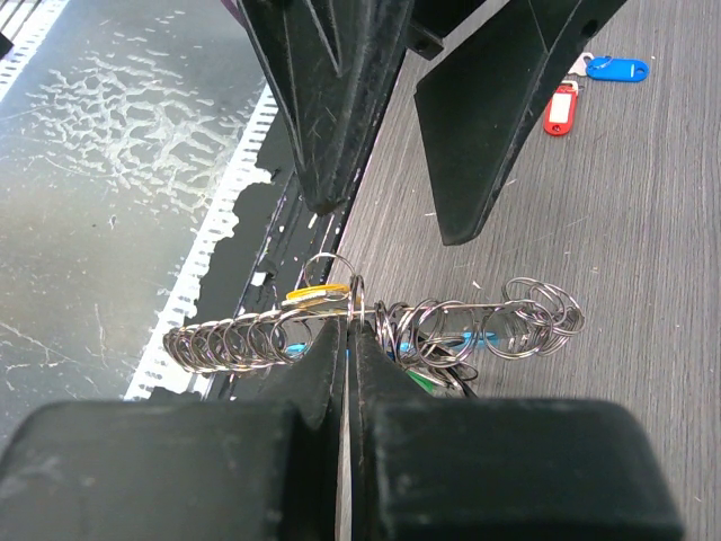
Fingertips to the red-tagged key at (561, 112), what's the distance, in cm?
The red-tagged key at (561, 112) is 32.4 centimeters away.
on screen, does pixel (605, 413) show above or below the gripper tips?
In the picture, pixel (605, 413) is below the gripper tips.
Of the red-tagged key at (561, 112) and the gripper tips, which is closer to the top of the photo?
The red-tagged key at (561, 112) is closer to the top edge than the gripper tips.
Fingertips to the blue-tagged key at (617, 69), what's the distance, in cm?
The blue-tagged key at (617, 69) is 38.0 centimeters away.
